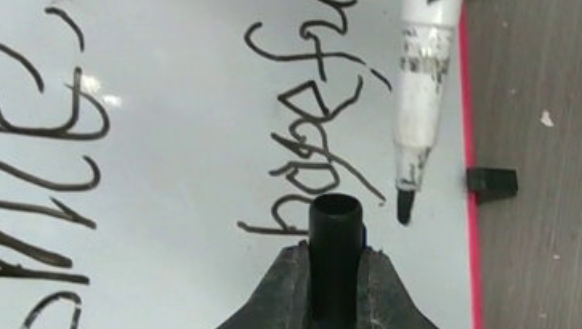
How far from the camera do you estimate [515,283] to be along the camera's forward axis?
39.7cm

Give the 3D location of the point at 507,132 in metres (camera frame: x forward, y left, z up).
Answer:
(0.418, -0.133, 0.020)

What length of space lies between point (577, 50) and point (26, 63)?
30.8 centimetres

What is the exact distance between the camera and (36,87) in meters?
0.30

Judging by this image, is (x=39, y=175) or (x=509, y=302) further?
(x=509, y=302)

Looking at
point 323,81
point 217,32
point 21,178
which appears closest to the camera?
point 21,178

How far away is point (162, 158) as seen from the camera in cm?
31.7

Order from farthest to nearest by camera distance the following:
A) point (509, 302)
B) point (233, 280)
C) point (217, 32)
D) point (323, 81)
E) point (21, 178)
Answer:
1. point (509, 302)
2. point (323, 81)
3. point (217, 32)
4. point (233, 280)
5. point (21, 178)

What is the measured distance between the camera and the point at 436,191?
38.4cm

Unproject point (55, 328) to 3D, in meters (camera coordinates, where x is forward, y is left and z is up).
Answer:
(0.283, 0.094, -0.066)

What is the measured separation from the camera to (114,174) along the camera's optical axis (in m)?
0.31

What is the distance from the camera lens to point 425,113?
0.11 meters

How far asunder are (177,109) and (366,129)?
10.3 cm

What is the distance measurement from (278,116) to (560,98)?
0.18 m

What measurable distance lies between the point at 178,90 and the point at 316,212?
0.20 metres

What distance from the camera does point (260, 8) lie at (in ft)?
1.17

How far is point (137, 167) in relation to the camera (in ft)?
1.02

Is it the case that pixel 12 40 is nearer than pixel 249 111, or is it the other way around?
pixel 12 40

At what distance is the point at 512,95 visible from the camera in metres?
0.42

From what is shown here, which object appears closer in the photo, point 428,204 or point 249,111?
point 249,111

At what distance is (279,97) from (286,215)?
6.0 cm

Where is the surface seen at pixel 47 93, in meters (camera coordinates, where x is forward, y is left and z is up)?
(0.300, 0.102, 0.029)

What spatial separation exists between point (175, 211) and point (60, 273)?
55 mm
